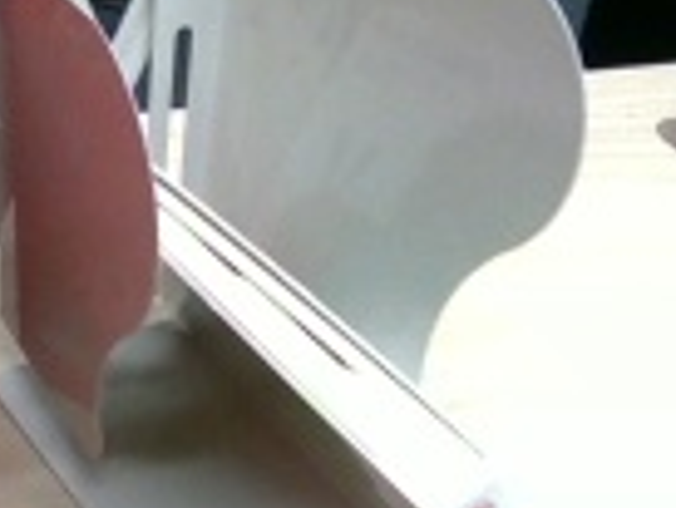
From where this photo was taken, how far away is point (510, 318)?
~43.4 centimetres
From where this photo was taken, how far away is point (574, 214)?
~50.8 centimetres
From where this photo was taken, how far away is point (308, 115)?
~30.6 centimetres
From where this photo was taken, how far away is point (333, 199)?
~30.6 centimetres
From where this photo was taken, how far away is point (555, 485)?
~35.9 centimetres
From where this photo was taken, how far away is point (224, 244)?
~24.3 centimetres
